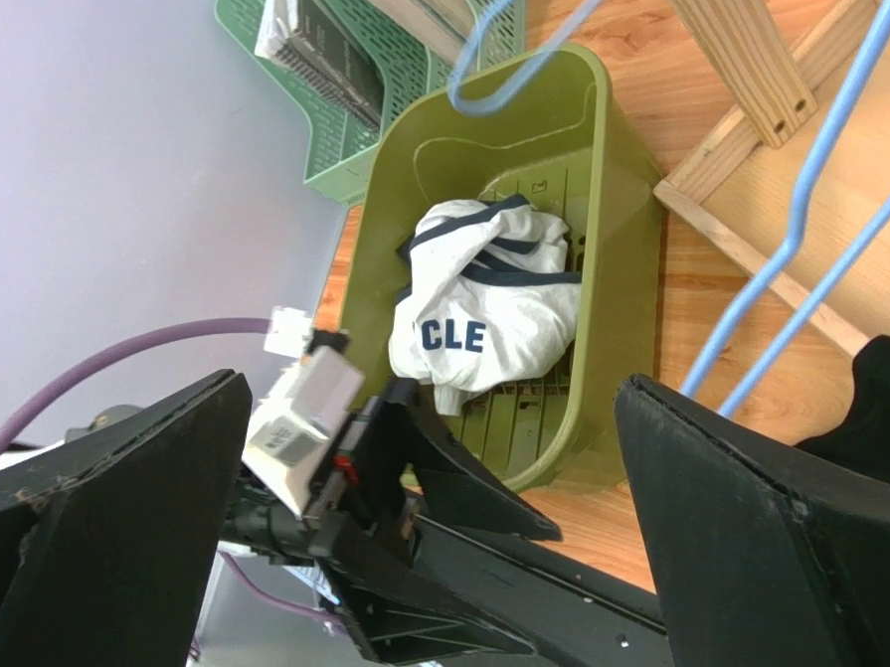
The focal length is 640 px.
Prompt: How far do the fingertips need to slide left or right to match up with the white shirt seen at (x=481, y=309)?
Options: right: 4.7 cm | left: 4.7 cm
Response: right: 4.7 cm

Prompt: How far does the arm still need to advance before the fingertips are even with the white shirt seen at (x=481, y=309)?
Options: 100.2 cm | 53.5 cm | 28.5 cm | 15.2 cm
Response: 28.5 cm

